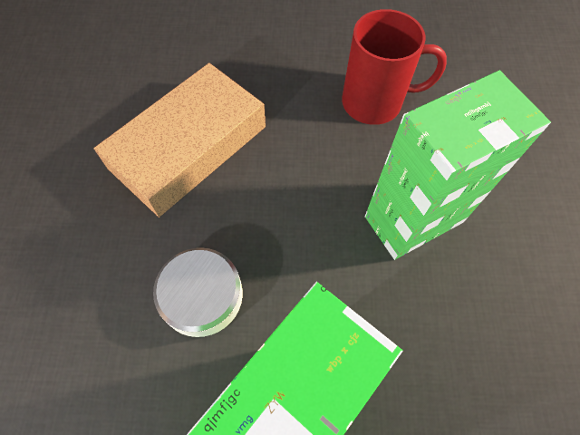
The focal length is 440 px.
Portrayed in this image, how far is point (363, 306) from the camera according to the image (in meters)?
0.456

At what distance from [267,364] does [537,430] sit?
1.037 ft

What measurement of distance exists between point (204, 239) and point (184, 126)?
0.131m

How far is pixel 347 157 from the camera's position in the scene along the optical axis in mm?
536

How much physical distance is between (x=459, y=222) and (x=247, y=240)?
0.237m

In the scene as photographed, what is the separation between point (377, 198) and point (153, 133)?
0.848 feet

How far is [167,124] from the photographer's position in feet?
1.637

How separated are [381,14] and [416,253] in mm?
273

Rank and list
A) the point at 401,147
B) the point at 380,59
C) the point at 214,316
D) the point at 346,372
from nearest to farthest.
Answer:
the point at 346,372
the point at 401,147
the point at 214,316
the point at 380,59

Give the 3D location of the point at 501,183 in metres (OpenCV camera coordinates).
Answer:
(0.252, -0.041, 0.522)

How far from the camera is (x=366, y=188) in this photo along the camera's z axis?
0.517 meters

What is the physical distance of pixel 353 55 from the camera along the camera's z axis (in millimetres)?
489

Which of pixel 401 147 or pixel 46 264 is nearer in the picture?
pixel 401 147

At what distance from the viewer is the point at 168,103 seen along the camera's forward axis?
0.512 meters

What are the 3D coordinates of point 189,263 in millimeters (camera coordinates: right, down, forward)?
(-100, 46, 438)

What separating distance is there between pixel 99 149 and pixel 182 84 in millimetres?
124

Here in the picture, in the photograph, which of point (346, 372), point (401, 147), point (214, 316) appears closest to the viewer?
point (346, 372)

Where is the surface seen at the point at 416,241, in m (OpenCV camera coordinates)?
(0.131, 0.025, 0.454)

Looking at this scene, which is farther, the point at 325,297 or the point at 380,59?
the point at 380,59

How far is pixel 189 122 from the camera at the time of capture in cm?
50.1

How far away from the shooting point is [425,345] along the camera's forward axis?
440mm

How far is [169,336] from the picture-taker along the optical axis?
0.441m

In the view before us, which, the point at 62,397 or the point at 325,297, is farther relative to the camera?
the point at 62,397
